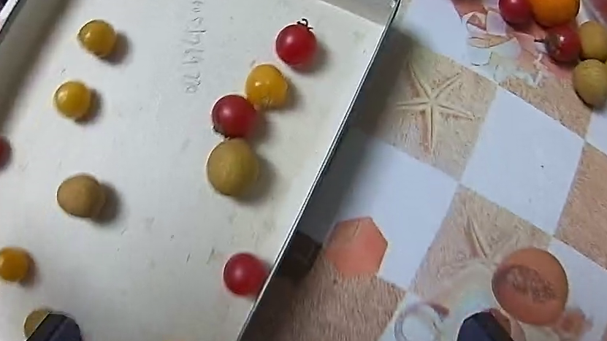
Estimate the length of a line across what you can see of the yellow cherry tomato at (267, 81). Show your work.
Physical size ~ 2.3 cm
Opposite edges: (263, 109), (270, 64)
Size in pixels = sqrt((270 - 263)**2 + (109 - 64)**2) = 46 px
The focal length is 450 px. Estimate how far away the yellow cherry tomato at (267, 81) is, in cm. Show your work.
Depth = focal length * physical size / size in pixels = 450 * 2.3 / 46 = 22.5 cm
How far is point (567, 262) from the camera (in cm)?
21.4
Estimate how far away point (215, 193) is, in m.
0.234
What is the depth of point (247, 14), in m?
0.245
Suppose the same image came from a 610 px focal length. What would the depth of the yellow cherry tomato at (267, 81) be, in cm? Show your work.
Depth = focal length * physical size / size in pixels = 610 * 2.3 / 46 = 30.5 cm
